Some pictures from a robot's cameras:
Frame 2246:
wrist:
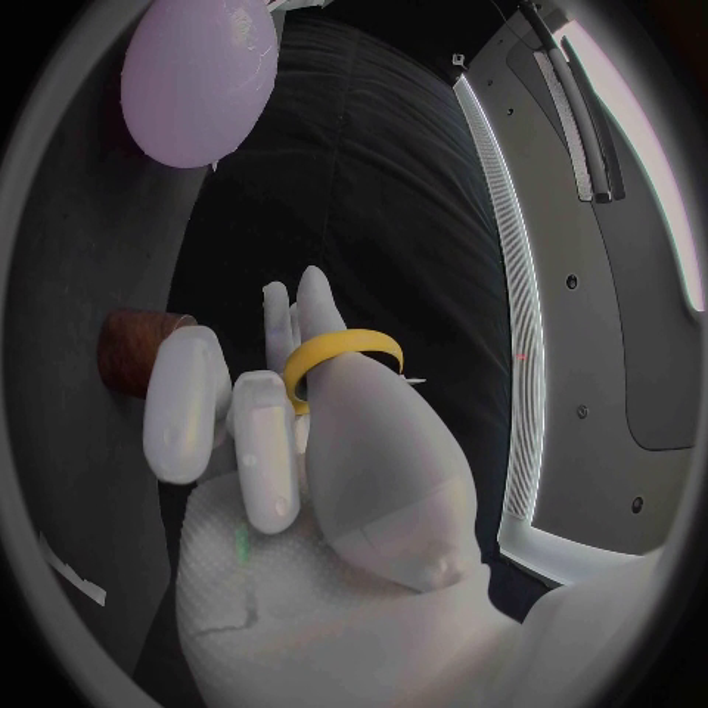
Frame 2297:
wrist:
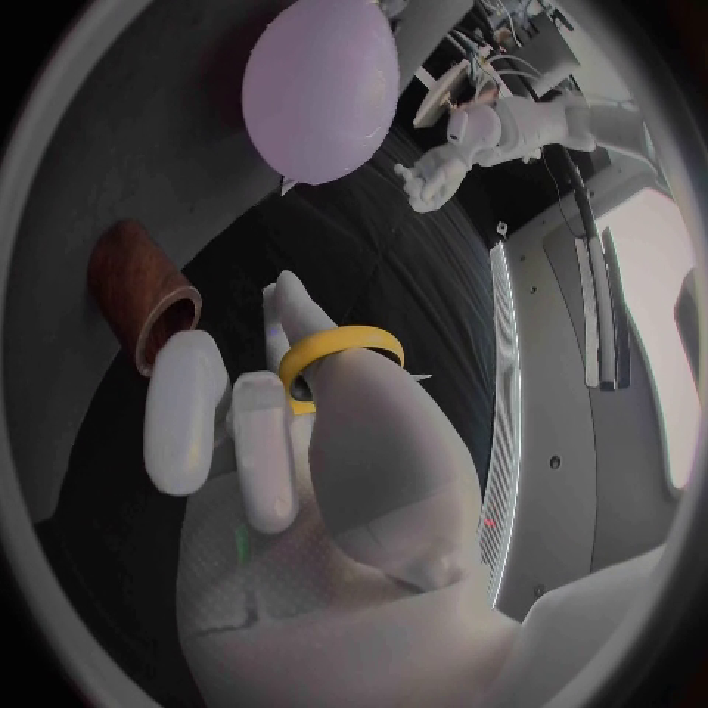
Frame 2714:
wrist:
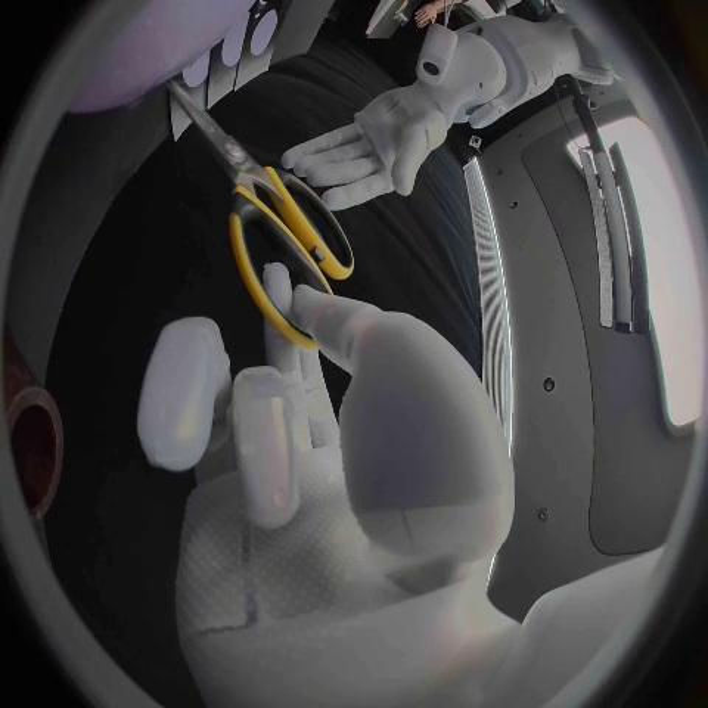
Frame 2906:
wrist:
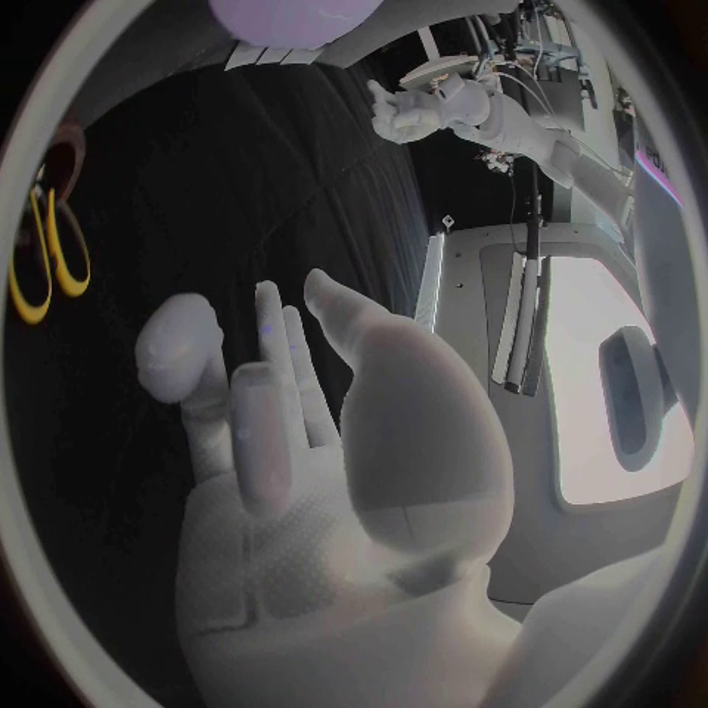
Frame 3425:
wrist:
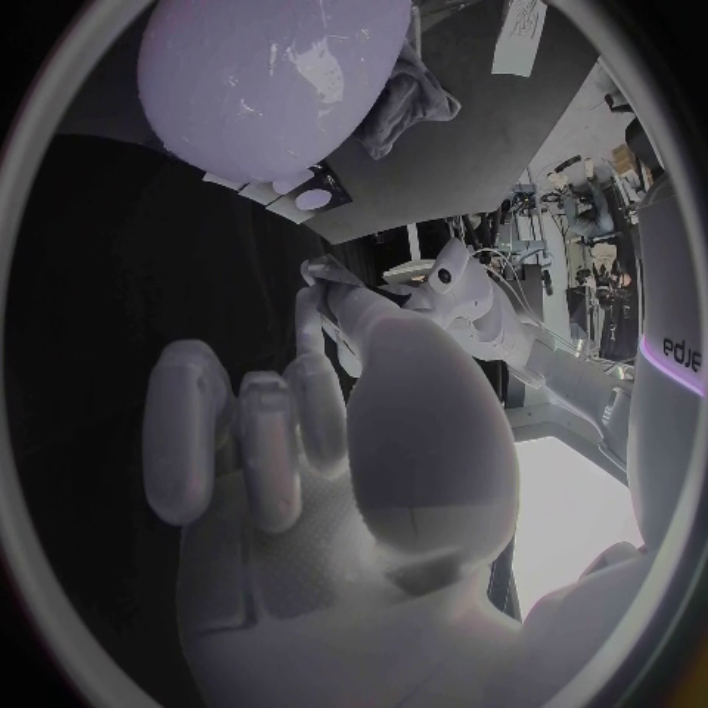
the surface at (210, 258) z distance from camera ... 55 centimetres
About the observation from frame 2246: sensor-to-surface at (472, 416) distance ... 92 centimetres
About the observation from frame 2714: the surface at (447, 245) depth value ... 122 centimetres
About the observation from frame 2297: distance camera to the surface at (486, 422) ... 123 centimetres
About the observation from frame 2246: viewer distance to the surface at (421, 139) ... 101 centimetres
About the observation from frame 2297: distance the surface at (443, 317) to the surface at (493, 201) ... 211 centimetres
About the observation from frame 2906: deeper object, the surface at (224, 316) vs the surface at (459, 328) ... the surface at (459, 328)
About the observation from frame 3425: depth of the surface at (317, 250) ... 125 centimetres
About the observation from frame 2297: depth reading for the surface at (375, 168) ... 123 centimetres
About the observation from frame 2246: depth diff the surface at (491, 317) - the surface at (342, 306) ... 34 centimetres
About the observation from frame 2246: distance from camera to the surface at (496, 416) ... 99 centimetres
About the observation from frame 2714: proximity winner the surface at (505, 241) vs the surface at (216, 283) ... the surface at (216, 283)
